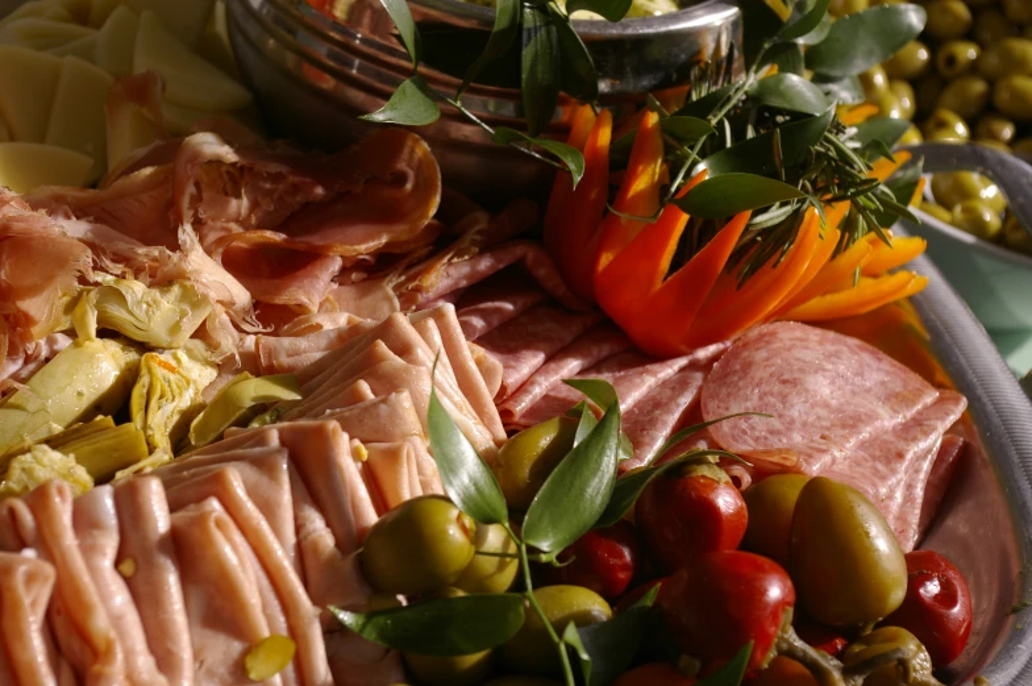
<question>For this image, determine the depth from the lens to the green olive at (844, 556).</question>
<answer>Roughly 39.9 centimetres.</answer>
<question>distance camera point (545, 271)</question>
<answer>That's 53.6 centimetres.</answer>
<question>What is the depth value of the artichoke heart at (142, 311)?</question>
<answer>Around 46.0 centimetres.</answer>
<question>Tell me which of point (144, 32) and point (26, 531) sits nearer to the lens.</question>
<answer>Point (26, 531), it seems.</answer>
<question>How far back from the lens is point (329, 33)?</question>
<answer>The depth is 51.9 centimetres.</answer>
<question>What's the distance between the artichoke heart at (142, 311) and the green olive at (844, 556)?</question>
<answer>It comes to 22.2 centimetres.</answer>
